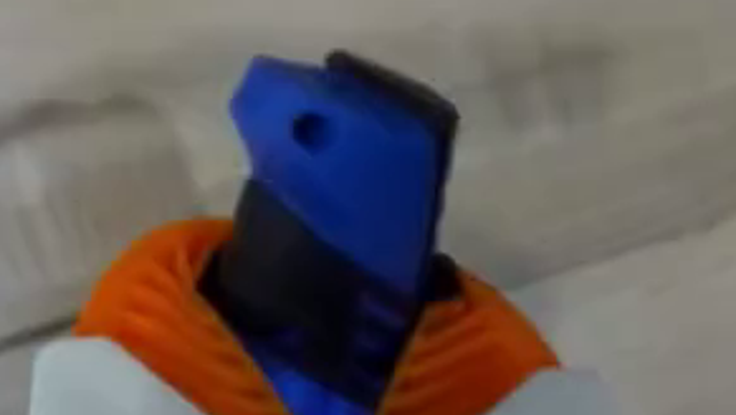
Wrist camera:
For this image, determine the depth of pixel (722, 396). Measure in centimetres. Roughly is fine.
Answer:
35 cm
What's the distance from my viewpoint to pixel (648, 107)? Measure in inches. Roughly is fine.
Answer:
13 in
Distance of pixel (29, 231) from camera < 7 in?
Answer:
no
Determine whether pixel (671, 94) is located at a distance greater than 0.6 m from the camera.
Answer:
no
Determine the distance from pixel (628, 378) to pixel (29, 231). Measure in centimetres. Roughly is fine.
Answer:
21 cm
